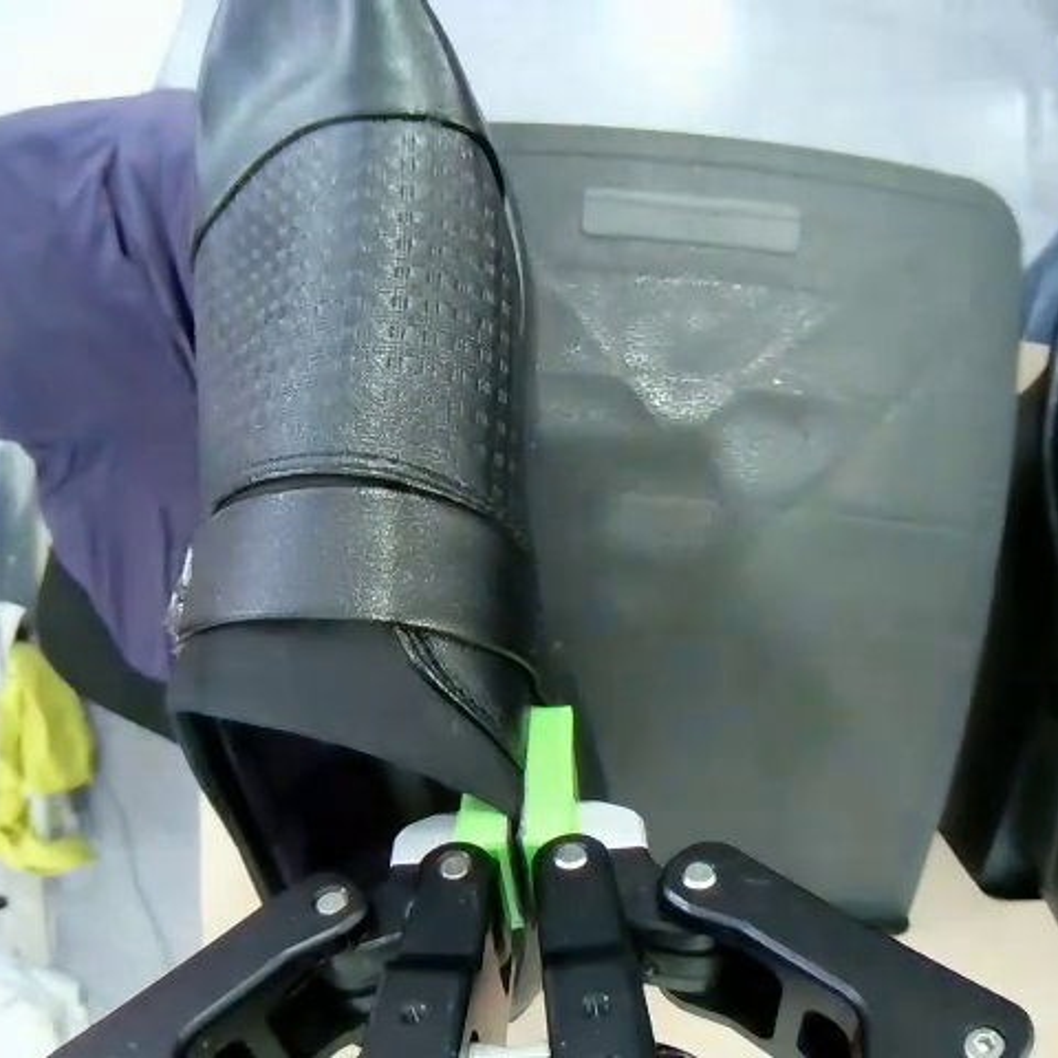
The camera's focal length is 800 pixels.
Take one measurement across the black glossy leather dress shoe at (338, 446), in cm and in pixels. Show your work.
Physical size ≈ 5.8 cm
Edge pixels: (201, 446), (523, 446)
Size in pixels = 523 − 201 = 322 px
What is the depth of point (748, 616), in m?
0.230
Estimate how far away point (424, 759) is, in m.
0.111
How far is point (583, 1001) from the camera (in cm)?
7.7
